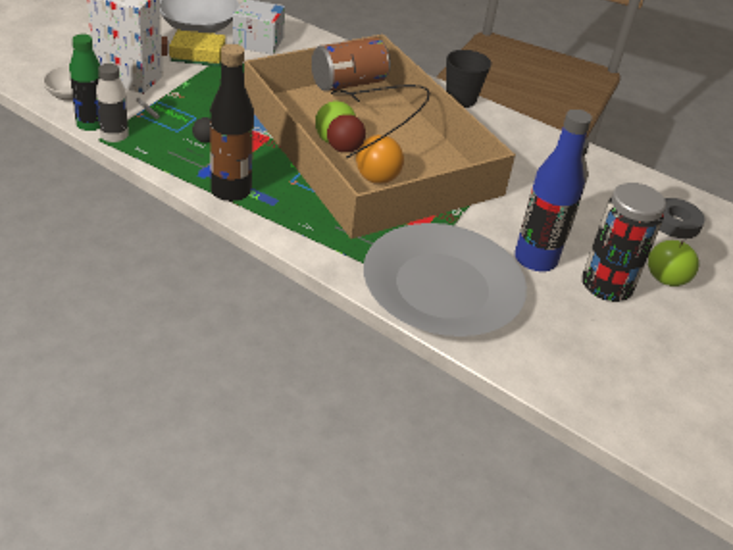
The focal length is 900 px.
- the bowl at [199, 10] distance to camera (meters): 1.67
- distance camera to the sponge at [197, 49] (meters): 1.52
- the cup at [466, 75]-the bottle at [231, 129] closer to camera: bottle
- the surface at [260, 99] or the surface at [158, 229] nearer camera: surface at [260, 99]
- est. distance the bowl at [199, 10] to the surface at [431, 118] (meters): 0.54
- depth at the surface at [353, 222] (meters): 1.22
